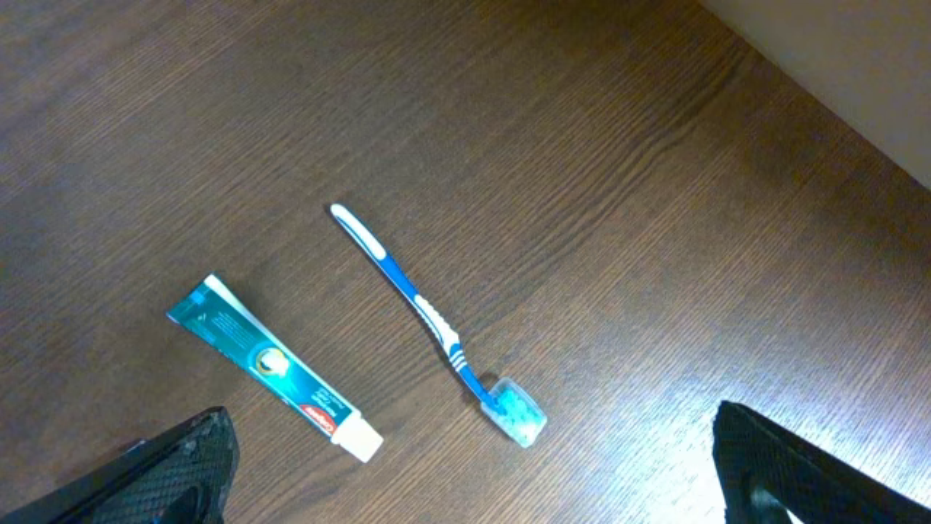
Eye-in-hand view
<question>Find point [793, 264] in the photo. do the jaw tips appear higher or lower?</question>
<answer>lower</answer>
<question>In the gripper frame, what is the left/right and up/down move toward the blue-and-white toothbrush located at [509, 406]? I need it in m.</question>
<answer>right by 0.027 m, down by 0.119 m</answer>
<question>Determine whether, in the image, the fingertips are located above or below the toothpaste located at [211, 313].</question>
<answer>below</answer>
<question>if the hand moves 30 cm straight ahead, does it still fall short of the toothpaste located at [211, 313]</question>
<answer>no</answer>
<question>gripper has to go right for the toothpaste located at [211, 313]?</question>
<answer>no</answer>
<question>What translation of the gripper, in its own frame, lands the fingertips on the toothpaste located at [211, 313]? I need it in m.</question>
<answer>left by 0.149 m, down by 0.073 m, forward by 0.167 m</answer>
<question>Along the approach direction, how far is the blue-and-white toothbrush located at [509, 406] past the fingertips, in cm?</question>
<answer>about 14.2 cm</answer>
